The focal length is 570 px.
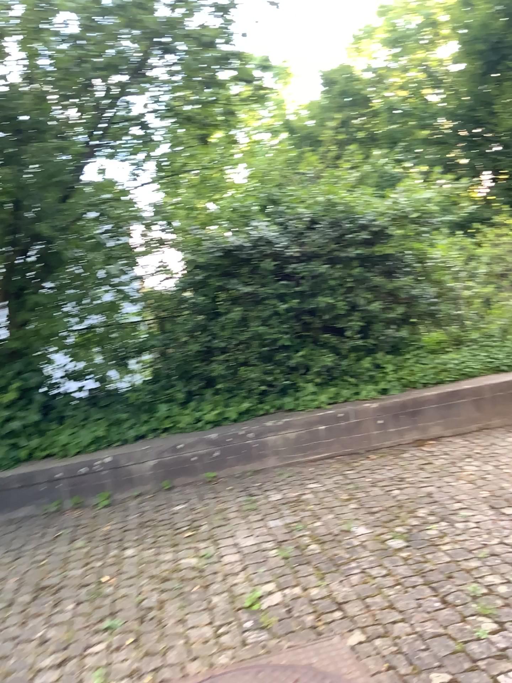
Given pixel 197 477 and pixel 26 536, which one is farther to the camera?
pixel 197 477

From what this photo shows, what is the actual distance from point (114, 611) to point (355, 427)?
8.48 ft

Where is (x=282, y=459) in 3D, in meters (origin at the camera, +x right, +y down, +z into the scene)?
(0.22, 0.98, 4.45)

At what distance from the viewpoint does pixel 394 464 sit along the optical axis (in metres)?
4.14

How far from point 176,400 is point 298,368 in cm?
107

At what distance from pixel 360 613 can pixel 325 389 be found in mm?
2719

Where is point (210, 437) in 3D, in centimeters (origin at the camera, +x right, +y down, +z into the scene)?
(-35, 81, 446)

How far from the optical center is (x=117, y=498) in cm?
412

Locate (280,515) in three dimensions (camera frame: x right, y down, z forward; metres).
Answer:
(0.15, 1.11, 3.48)

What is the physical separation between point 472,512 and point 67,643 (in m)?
2.13

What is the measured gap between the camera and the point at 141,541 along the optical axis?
3.36m

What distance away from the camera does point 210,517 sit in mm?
3580

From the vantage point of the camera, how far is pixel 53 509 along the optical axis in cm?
400

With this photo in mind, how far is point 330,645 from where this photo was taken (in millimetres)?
2129

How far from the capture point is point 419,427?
15.3 feet

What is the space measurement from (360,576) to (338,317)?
258cm

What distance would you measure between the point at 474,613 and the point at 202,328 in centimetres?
304

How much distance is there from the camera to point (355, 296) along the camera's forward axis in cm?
485

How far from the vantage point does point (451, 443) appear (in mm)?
4371
